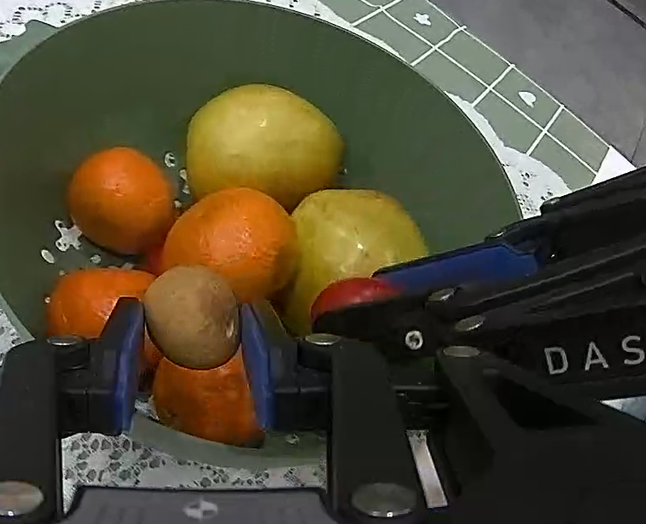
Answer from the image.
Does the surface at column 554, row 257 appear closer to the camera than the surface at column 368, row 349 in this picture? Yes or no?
No.

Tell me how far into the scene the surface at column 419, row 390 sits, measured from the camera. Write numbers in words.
Ten centimetres.

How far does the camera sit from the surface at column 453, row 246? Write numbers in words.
Twenty-six centimetres.

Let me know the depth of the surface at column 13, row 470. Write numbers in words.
Seven centimetres.

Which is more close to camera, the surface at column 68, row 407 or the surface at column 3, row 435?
The surface at column 3, row 435.

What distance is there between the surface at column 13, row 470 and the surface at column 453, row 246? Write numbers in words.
Twenty-two centimetres.

